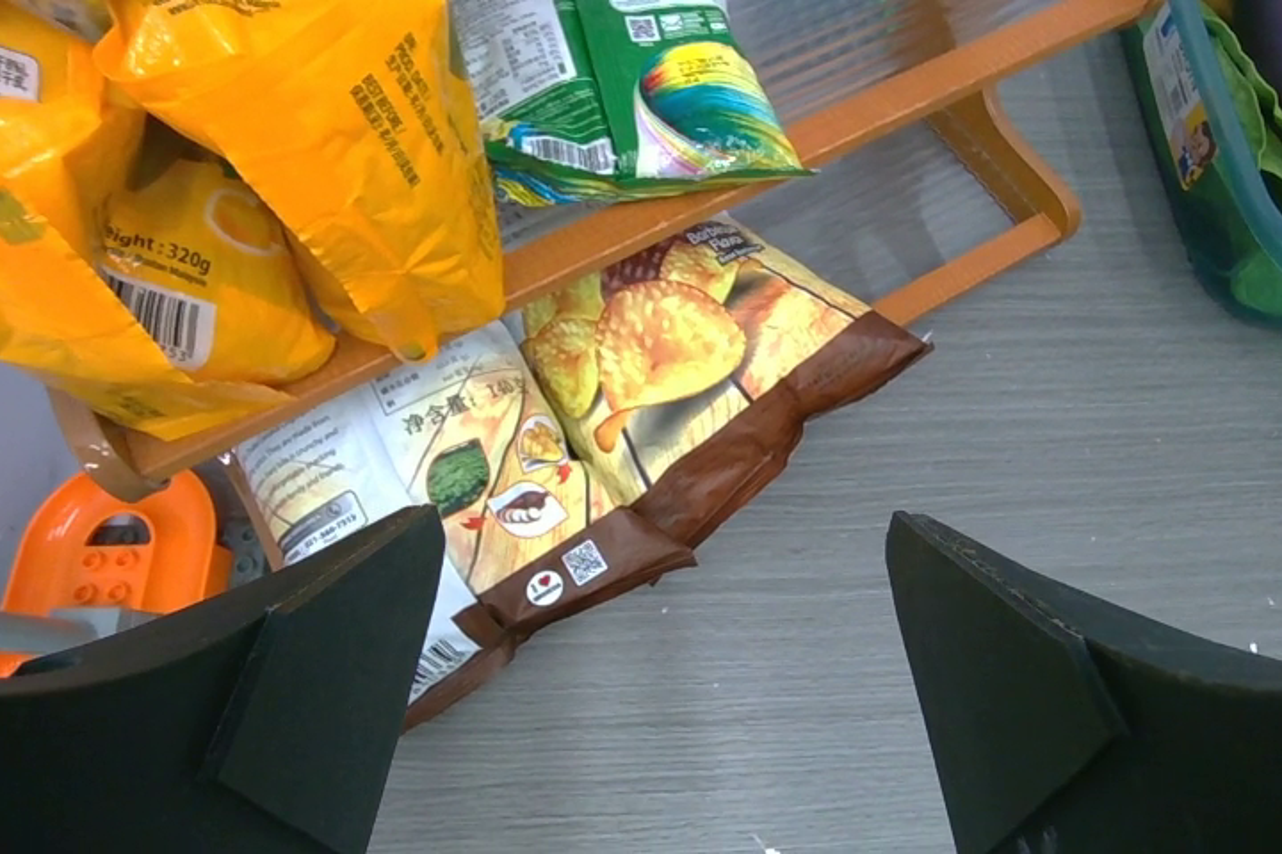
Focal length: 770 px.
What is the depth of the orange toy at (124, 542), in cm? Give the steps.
True size ≈ 9.6 cm
Edges: (21, 544), (217, 542)
Apparent size = sqrt((217 - 21)^2 + (544 - 542)^2) = 196 px
Distance from the camera = focal length * true size / apparent size = 770 * 9.6 / 196 = 37.7 cm
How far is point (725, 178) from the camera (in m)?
0.29
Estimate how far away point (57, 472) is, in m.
0.42
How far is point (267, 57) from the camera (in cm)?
17.1
